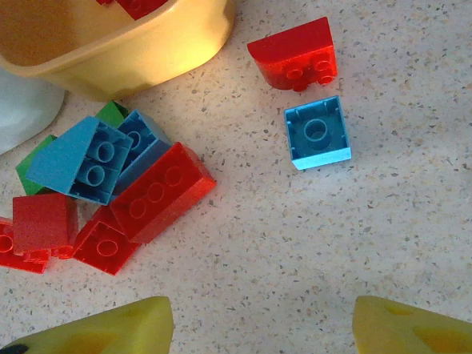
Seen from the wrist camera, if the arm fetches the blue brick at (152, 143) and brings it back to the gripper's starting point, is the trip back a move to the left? no
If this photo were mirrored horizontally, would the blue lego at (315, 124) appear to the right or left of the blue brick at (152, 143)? left
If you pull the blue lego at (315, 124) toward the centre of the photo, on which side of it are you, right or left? left
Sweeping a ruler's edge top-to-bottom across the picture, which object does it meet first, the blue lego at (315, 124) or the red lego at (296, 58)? the red lego
